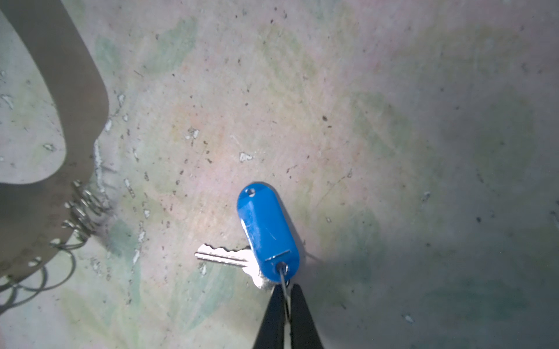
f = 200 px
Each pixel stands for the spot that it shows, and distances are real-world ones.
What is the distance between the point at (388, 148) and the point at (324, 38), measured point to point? 5.9 centimeters
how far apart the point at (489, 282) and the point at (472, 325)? 2.2 centimeters
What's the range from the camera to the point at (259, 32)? 9.9 centimeters
